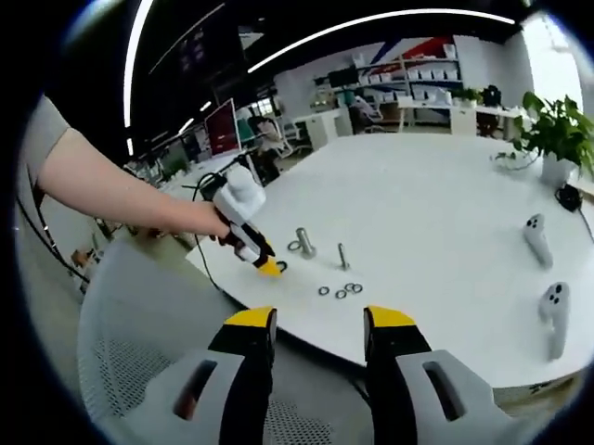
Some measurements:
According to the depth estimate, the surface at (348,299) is 30 cm from the camera.
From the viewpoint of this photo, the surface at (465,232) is 32 cm away.
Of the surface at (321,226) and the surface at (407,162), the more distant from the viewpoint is the surface at (407,162).
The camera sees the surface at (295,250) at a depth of 44 cm.
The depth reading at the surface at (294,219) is 55 cm.
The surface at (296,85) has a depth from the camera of 487 cm.
